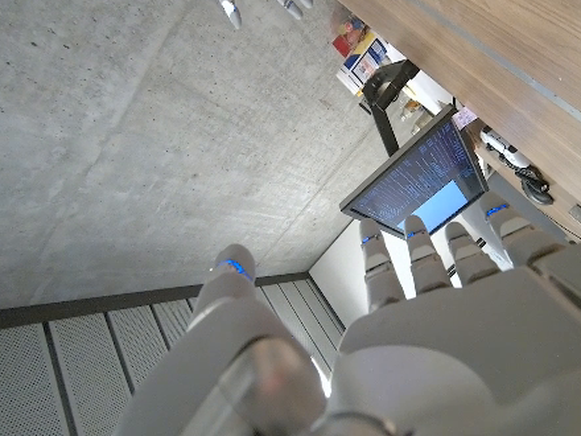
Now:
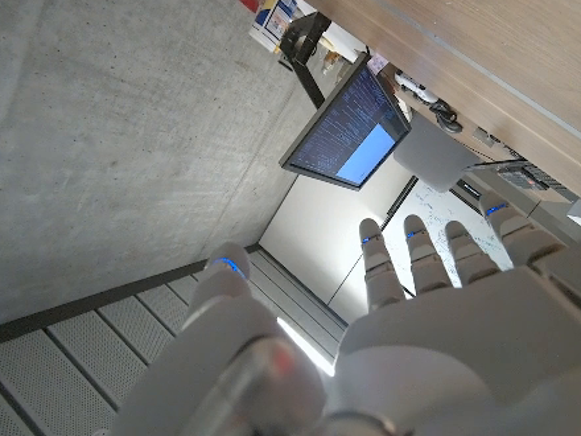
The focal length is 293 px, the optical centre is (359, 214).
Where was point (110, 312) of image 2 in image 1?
[161, 310]
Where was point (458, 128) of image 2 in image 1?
[548, 200]
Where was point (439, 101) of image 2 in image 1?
[530, 166]
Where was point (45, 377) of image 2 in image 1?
[92, 361]
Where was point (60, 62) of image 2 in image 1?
[169, 83]
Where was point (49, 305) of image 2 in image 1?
[115, 292]
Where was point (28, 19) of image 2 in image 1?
[153, 45]
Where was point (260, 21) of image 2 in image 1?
[349, 65]
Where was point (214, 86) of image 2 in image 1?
[295, 119]
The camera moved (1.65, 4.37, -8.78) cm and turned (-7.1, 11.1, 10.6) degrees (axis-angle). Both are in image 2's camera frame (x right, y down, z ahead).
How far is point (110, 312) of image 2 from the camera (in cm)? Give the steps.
Same point in image 1: (161, 310)
Lens distortion: small, but non-square pixels can throw off triangulation
Estimated depth ≈ 147.2 cm
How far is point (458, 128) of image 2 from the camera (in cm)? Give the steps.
Same point in image 1: (548, 200)
Lens distortion: small, but non-square pixels can throw off triangulation
Estimated depth ≈ 112.0 cm
